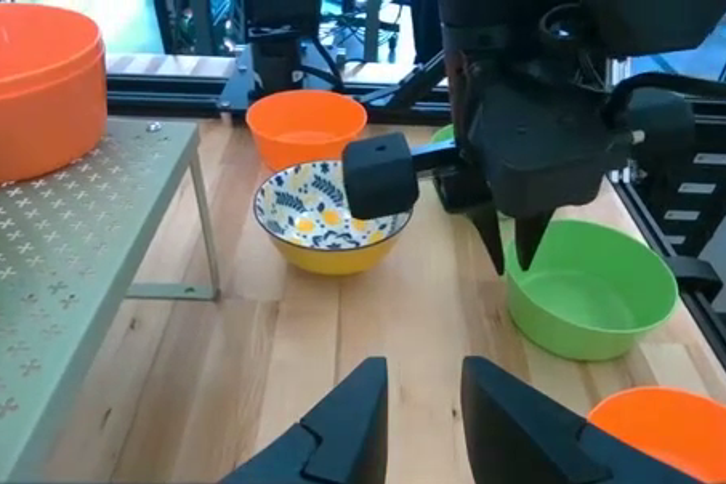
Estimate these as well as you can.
> For the hand to aim right at the orange bowl at pixel (667, 422), up or down according to its camera? Answer in a sentence.
It has to go down to point at the orange bowl at pixel (667, 422).
> does the plain orange-red round bowl at pixel (0, 87) fall within 10 centimetres of gripper tips
no
> Find the left/right offset of the plain bright green round bowl at pixel (595, 294) relative to the tips of the gripper. Tell me briefly.
Best guess: 16.0 centimetres right.
> Which way is the orange bowl at pixel (667, 422), left or right of the gripper jaws? Tell me briefly.
Right, as far as I can tell.
